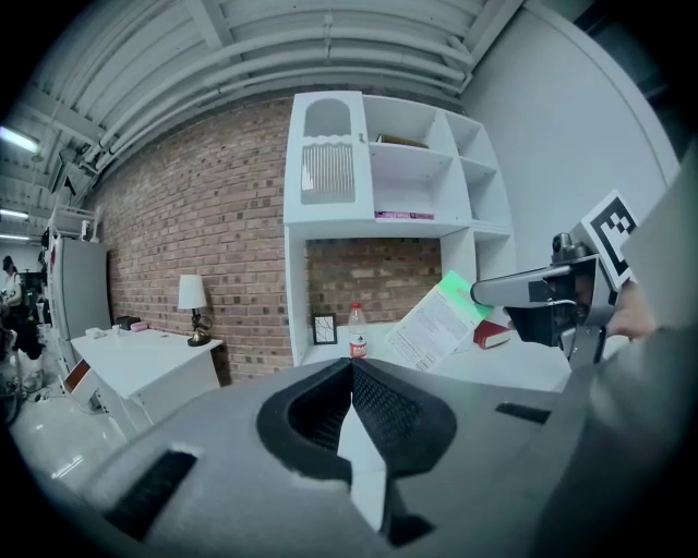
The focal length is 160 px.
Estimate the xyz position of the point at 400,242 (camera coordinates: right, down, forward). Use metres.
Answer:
(0.282, -0.192, 0.856)

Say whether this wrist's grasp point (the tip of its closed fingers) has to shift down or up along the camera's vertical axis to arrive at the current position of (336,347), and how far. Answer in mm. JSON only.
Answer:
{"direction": "down", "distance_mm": 266}

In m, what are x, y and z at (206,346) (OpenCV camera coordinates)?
(-0.767, 0.369, 0.688)

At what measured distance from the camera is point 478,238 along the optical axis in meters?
0.667

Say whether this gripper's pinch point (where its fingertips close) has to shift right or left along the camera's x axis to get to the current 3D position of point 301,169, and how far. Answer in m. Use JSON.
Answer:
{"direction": "left", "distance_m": 0.171}

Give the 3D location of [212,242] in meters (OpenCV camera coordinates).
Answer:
(-0.800, -0.209, 0.793)

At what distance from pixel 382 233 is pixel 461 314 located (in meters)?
0.588

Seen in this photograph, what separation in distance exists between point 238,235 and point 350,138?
747 millimetres

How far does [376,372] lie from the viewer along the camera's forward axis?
8.5 cm

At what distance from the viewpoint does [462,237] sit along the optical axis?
24.07 inches

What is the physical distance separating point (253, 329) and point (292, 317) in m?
0.484

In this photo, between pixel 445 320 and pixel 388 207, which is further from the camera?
pixel 388 207

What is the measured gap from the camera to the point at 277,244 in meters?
0.820

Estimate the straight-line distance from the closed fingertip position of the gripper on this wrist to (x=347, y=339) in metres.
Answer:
0.701

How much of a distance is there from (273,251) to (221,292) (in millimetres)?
398

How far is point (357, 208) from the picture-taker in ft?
1.679

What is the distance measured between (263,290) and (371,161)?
2.709 ft

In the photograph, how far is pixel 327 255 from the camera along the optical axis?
0.833 m

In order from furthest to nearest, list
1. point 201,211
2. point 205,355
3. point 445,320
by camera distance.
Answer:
1. point 201,211
2. point 205,355
3. point 445,320

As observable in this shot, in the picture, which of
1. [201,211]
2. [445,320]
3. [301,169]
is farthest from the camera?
[201,211]

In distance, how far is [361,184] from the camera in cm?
51.0

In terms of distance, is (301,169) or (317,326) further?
(317,326)

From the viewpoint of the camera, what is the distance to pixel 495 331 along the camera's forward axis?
0.549 m

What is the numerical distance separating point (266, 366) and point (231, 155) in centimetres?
134.3

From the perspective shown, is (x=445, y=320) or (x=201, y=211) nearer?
(x=445, y=320)

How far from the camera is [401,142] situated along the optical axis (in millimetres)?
540

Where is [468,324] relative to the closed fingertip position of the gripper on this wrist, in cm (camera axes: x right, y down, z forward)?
(13.1, 0.0, 5.3)
